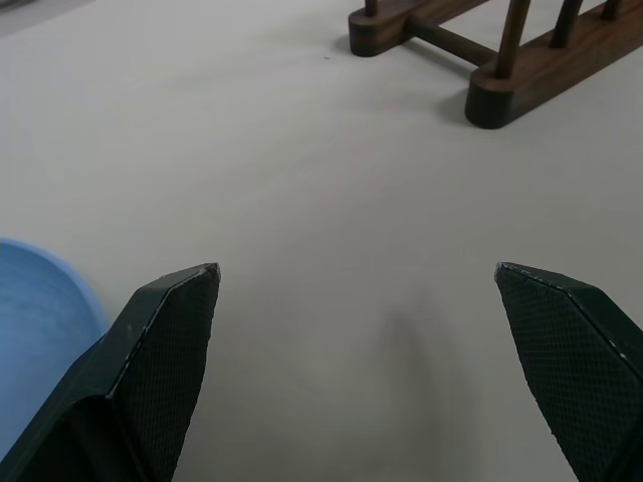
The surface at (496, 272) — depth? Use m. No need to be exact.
0.10 metres
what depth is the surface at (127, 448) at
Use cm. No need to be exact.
6 centimetres
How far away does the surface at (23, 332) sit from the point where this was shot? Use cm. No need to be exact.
14 centimetres
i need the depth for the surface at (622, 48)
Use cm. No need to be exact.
21 centimetres
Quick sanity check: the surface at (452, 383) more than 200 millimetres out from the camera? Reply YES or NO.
NO
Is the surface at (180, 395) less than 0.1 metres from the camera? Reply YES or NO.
YES
